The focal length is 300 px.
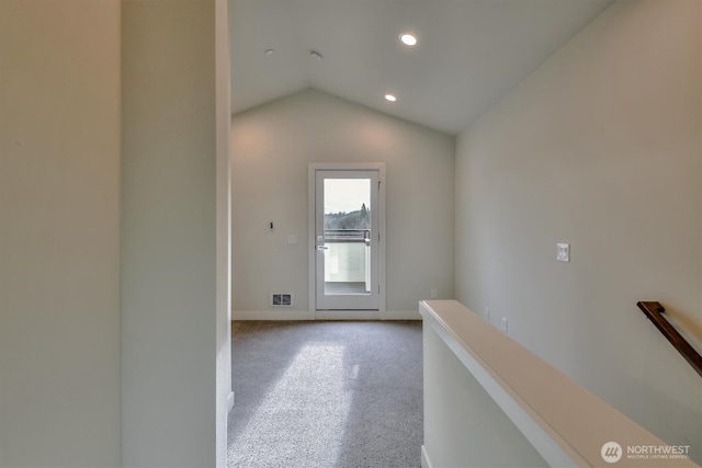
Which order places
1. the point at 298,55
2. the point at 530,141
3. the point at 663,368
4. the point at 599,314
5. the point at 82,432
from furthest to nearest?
1. the point at 298,55
2. the point at 530,141
3. the point at 599,314
4. the point at 663,368
5. the point at 82,432

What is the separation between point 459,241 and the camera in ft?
12.6

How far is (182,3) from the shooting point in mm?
1026

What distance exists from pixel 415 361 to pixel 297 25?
3198mm

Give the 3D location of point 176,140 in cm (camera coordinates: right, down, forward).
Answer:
(-61, -33, 104)

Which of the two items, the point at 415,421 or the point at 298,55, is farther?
the point at 298,55

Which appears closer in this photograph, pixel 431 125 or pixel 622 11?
pixel 622 11

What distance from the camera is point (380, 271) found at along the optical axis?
3971 millimetres

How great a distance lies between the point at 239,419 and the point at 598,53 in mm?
3061

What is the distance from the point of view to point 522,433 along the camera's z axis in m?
0.63

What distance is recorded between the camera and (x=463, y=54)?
2.30 metres

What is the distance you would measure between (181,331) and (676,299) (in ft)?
6.48

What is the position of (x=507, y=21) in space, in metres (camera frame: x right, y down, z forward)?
(0.99, -1.35, 1.87)

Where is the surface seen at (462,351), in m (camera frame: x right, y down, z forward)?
(0.35, 0.37, 0.93)

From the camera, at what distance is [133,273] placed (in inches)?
40.8

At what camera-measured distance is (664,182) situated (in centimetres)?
128

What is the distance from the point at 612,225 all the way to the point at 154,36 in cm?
222

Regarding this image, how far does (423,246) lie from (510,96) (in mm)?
1994

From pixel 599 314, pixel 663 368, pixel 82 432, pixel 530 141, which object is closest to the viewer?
pixel 82 432

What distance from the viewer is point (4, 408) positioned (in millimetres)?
710

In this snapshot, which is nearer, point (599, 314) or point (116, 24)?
point (116, 24)

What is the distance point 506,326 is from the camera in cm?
269

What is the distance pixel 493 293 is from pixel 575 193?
55.1 inches
